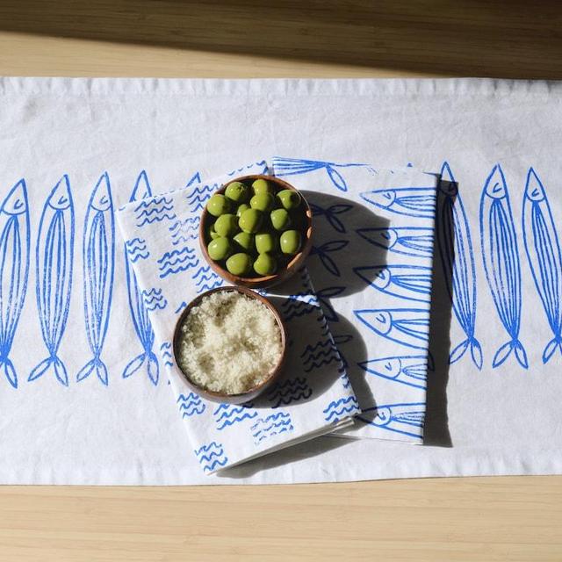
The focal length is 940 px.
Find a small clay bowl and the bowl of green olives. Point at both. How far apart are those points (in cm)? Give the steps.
Small clay bowl: at (252, 390), depth ≈ 80.8 cm
Bowl of green olives: at (255, 231), depth ≈ 82.7 cm
Offset across the image ≈ 13.7 cm
Depth offset = 82.7 − 80.8 = 1.9 cm
Distance = √(offset across the image² + depth offset²) = √(13.7² + 1.9²) = 13.8 cm
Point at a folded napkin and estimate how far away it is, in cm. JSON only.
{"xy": [188, 277], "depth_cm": 88.0}
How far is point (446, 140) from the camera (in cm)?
95.2
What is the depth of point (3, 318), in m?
0.889
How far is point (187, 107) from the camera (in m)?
0.952
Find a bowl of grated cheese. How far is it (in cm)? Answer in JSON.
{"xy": [230, 344], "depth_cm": 81.4}
